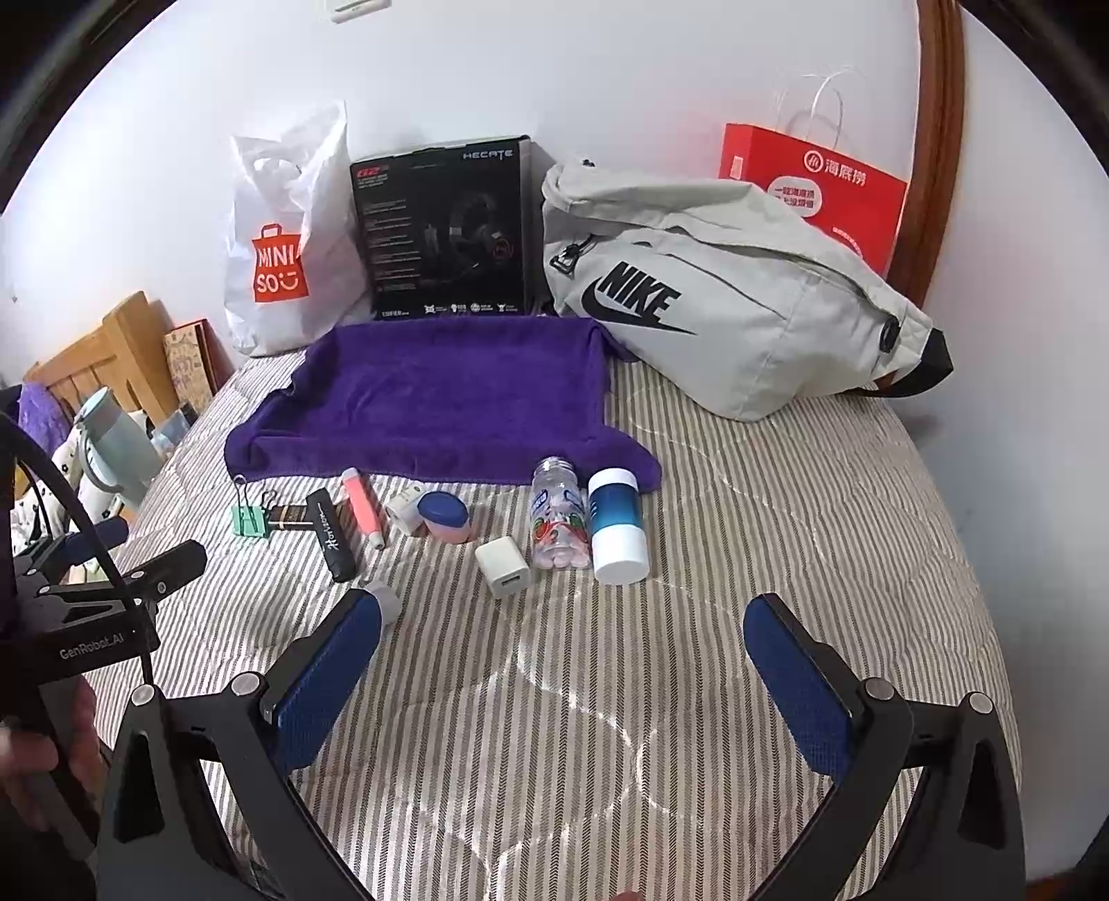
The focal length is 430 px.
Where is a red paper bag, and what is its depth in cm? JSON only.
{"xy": [811, 188], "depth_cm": 34.4}
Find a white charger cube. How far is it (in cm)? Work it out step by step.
Pixel: (504, 567)
Edge pixels: (491, 540), (516, 593)
Size in the image = √((516 − 491)² + (593 − 540)²) = 59 px
Physical size ≈ 3.8 cm
Depth = focal length × physical size ÷ size in the image = 430 × 3.8 ÷ 59 = 27.7 cm
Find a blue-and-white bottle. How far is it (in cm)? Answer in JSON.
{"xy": [615, 525], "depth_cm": 27.0}
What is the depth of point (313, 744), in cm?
6.4
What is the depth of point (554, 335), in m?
0.452
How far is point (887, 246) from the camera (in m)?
0.388
